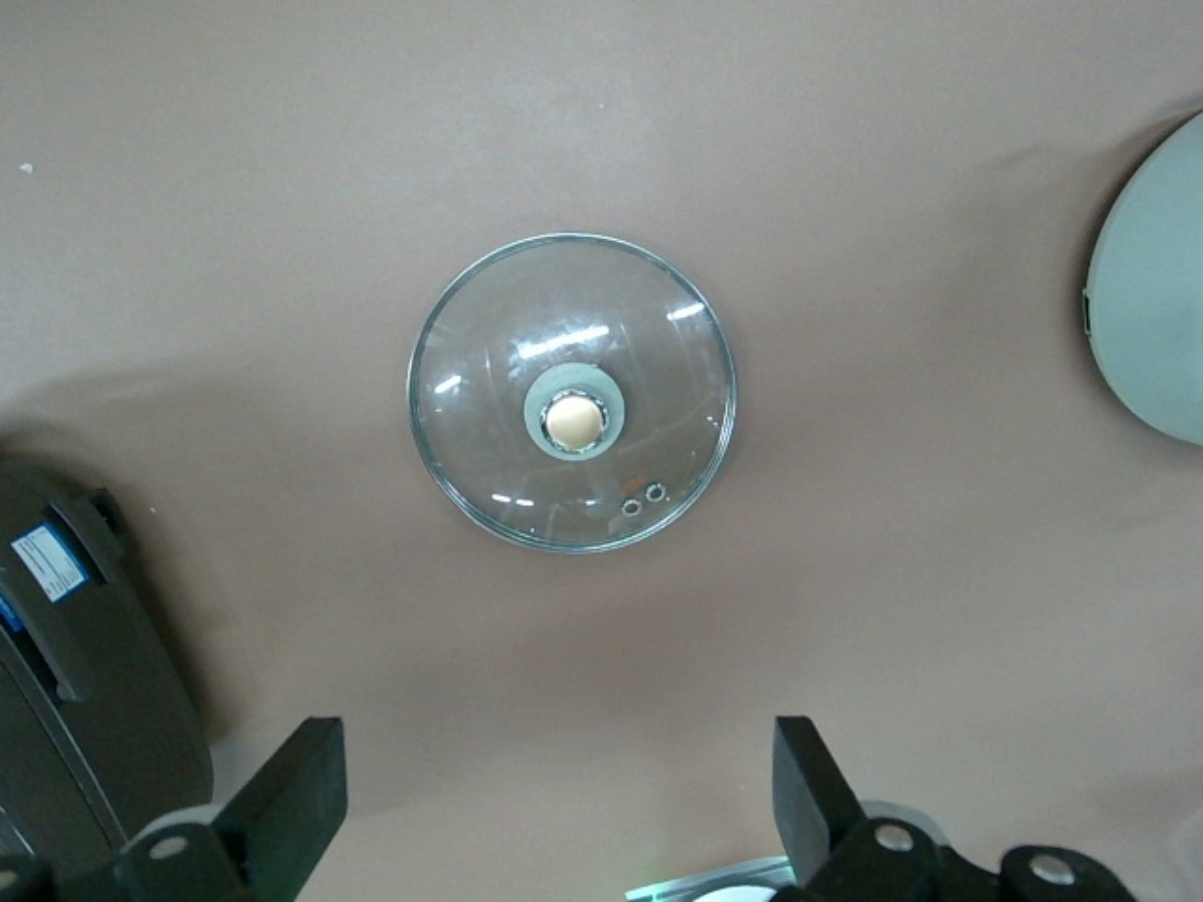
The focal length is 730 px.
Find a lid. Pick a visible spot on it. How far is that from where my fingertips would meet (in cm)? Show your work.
Where the fingertips would meet: at (561, 734), depth: about 16.4 cm
Lid: at (574, 371), depth: about 50.0 cm
Forward = object depth - fingertip depth = 50.0 - 16.4 = 33.6 cm
Right of the fingertips: about -1.2 cm
Down from the fingertips: about -12.3 cm
Total distance = sqrt(forward^2 + right^2 + down^2) = sqrt(33.6^2 + (-1.2)^2 + (-12.3)^2) = 35.8 cm
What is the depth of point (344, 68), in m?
0.469
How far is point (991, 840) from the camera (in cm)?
67.2
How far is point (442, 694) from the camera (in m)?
0.605
